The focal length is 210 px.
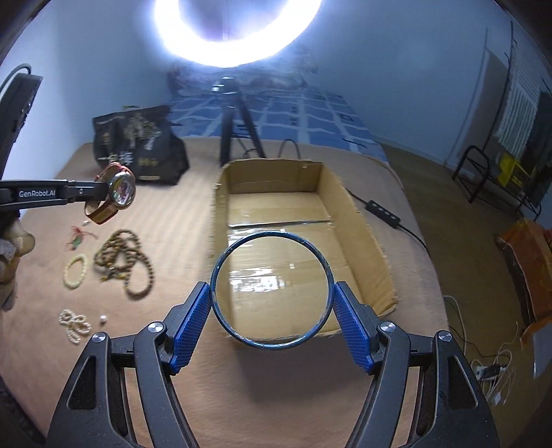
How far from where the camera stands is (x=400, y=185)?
44.6cm

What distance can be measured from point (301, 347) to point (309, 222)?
0.180 metres

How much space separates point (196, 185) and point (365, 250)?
0.995 feet

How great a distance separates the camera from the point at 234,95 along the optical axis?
11.03 inches

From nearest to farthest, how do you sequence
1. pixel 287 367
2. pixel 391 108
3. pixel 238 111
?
pixel 287 367 → pixel 238 111 → pixel 391 108

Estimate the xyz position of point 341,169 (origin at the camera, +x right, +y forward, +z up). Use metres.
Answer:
(0.156, 0.445, 0.134)

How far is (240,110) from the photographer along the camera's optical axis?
304 millimetres

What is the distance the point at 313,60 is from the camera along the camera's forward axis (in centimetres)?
76.9

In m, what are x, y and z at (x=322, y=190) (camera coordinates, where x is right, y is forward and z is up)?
(0.086, 0.347, 0.065)

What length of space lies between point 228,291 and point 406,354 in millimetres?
202

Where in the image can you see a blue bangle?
(272, 290)

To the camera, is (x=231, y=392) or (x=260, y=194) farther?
(x=260, y=194)

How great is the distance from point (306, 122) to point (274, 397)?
29.70 inches

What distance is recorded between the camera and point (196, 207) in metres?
0.330

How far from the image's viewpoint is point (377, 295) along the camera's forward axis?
0.668 feet

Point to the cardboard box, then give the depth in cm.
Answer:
(358, 220), 25.2 cm

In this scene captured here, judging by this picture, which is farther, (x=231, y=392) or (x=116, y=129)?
(x=116, y=129)

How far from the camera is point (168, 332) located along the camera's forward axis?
0.069m

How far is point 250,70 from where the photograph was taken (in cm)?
82.1
